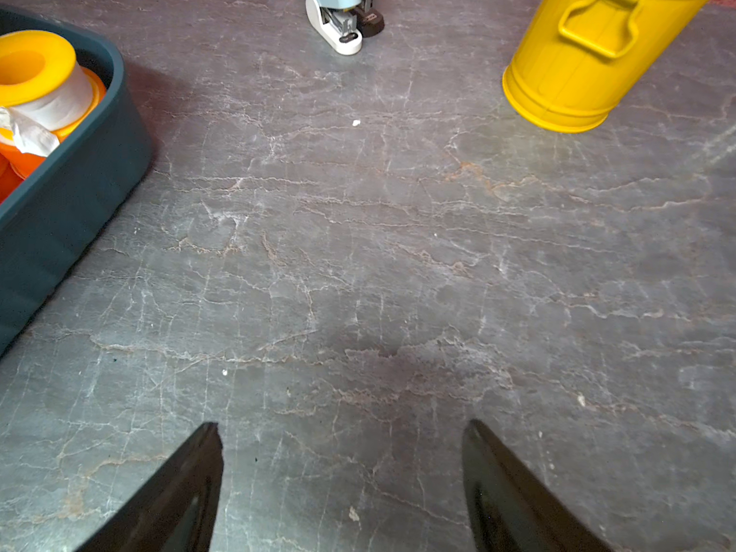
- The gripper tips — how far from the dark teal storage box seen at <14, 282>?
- Around 190 mm to the dark teal storage box seen at <14, 282>.
